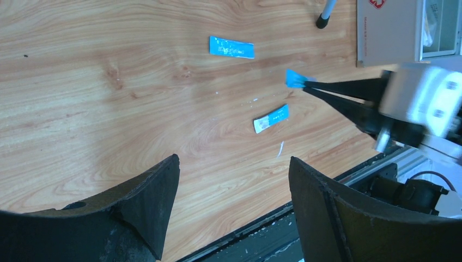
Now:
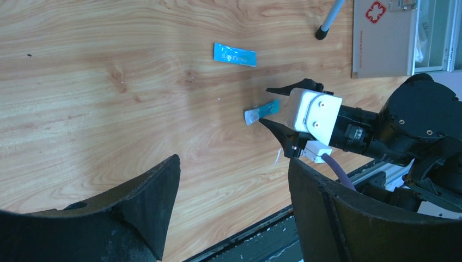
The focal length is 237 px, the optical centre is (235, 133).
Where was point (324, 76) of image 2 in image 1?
[328, 66]
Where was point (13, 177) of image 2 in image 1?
[17, 175]
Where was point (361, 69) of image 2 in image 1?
[366, 57]
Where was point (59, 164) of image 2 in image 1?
[60, 161]
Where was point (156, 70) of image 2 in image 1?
[151, 66]
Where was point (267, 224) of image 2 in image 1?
[272, 218]
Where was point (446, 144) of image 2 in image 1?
moved
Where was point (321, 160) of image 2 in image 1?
moved
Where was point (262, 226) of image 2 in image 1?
[268, 220]
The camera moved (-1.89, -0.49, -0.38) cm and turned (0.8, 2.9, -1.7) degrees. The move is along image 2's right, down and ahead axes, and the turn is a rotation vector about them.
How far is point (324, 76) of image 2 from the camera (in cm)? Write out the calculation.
In image 1: (328, 66)
Lens distortion: small
Without the rotation = (328, 66) rotated by (-0.8, -2.9, 1.7) degrees = (316, 73)
Parallax in x = 316 − 324 = -8 px, too small to triangulate
Depth ≈ 47.3 cm
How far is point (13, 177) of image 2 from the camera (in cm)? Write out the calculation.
In image 1: (17, 175)
Lens distortion: small
Without the rotation = (17, 175) rotated by (-0.8, -2.9, 1.7) degrees = (-8, 174)
Parallax in x = -8 − 13 = -21 px
Pixels from centre = -8 − 235 = -243 px
Depth = (focal length × move right − pixels from centre × move ahead) ÷ parallax = (237 × (-1.89) − (-243) × (-0.38)) ÷ (-21) = (-447.93 − 92.34) ÷ (-21) = -540.27 ÷ (-21) = 25.7 cm
